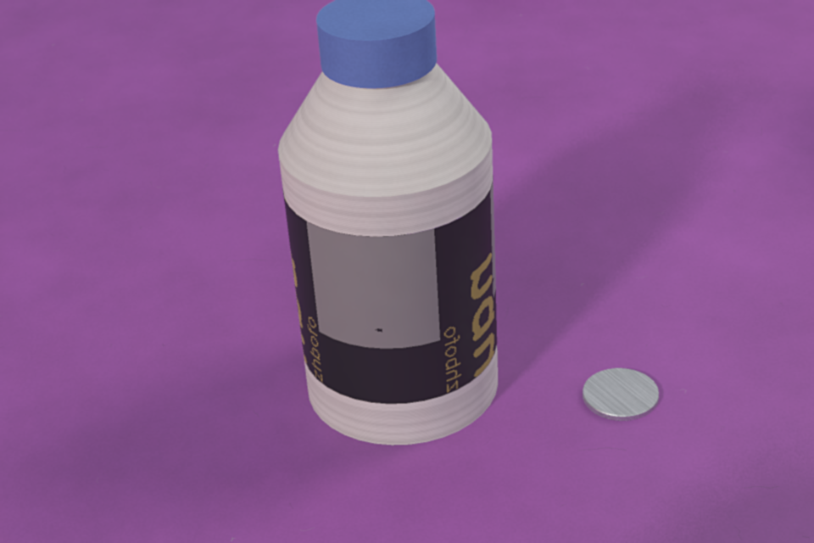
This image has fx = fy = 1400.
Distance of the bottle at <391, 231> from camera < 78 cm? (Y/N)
Y.

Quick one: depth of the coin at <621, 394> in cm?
40.5 cm.

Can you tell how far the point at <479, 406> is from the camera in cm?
40.2 cm.

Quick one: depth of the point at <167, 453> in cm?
39.8 cm.

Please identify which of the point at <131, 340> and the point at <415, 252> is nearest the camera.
The point at <415, 252>.

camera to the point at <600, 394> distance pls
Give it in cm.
40.5 cm.

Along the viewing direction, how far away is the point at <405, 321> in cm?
37.1 cm.

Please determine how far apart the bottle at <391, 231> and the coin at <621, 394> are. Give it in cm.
9.5 cm.

